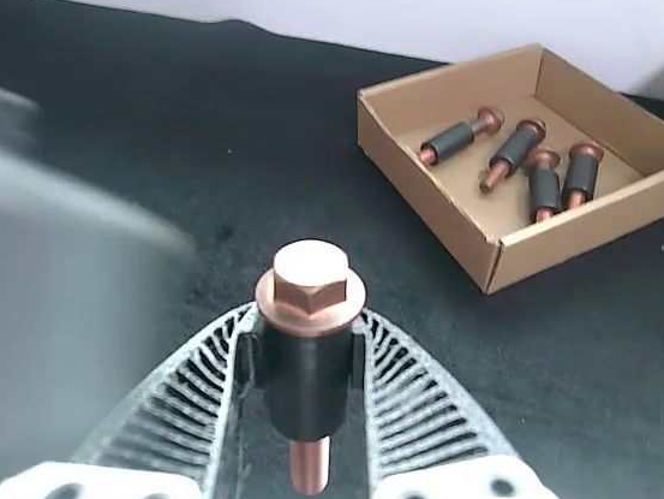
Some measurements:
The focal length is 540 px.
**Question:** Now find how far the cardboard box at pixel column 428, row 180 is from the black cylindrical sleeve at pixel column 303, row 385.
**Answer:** 20.2 centimeters

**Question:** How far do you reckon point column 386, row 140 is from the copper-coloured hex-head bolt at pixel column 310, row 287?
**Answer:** 23.9 centimeters

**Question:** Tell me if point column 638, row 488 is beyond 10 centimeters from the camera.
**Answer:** Yep

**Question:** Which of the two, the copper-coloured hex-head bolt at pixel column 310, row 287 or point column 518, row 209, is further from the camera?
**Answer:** Point column 518, row 209

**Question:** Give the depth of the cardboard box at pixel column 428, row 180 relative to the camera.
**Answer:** 30.4 centimeters

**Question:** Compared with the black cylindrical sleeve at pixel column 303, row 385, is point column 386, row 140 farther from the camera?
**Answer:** Yep

